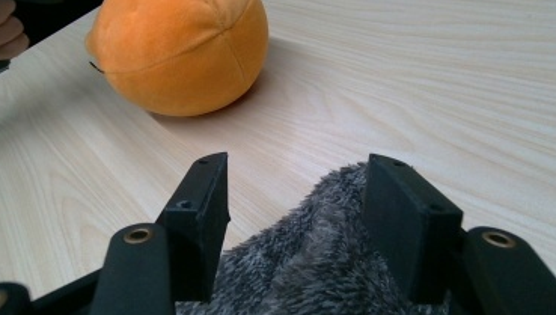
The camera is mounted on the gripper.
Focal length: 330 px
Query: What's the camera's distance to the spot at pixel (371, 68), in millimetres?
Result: 250 mm.
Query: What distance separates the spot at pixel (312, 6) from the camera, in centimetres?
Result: 34.1 cm.
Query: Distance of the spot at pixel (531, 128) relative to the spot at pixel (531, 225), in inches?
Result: 2.4 in.
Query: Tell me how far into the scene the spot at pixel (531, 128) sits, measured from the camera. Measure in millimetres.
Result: 182 mm.
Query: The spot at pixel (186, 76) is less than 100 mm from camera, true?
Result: No.
